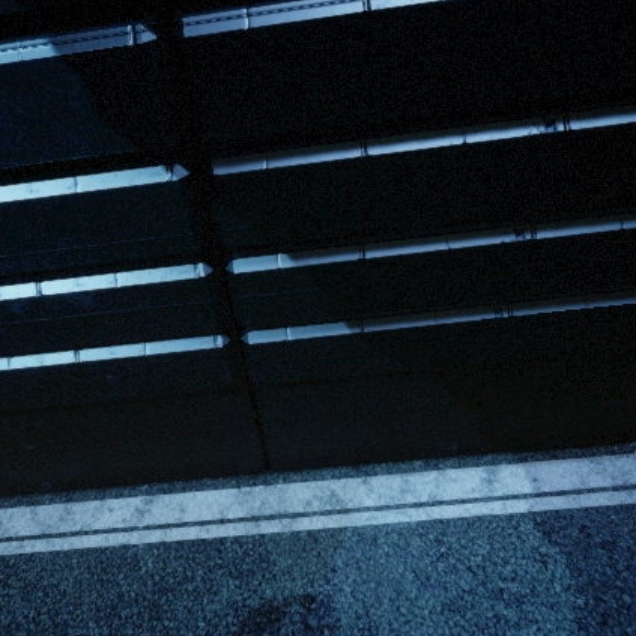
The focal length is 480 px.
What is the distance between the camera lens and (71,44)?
3.02 metres

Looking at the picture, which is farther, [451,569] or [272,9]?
[451,569]

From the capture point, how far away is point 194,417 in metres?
6.03

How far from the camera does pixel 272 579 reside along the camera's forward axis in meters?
6.07

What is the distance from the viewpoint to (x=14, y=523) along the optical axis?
21.8ft

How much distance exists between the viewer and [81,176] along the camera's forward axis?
3643 millimetres

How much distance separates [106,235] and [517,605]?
20.0ft

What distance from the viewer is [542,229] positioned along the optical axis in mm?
4465

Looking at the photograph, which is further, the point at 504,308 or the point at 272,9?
the point at 504,308

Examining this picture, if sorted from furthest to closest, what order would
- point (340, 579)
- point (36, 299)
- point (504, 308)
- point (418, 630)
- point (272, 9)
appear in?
1. point (340, 579)
2. point (418, 630)
3. point (504, 308)
4. point (36, 299)
5. point (272, 9)

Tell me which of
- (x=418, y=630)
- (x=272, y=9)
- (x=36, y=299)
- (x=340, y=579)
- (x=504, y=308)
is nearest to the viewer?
(x=272, y=9)

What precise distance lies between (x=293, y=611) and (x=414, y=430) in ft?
8.98

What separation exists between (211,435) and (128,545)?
1.99m

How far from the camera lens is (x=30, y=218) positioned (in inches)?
147

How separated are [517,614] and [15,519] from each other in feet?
22.6

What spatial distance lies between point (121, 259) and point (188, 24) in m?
1.94

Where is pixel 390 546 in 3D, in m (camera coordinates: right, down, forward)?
(0.91, 3.00, 6.36)

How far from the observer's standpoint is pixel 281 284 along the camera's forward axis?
177 inches

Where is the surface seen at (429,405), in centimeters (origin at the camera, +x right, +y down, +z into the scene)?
(139, 113, 633)

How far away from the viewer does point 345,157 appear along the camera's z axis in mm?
3738

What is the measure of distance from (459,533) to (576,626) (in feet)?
4.85

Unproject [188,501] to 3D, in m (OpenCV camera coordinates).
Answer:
(-1.92, 2.71, 6.87)
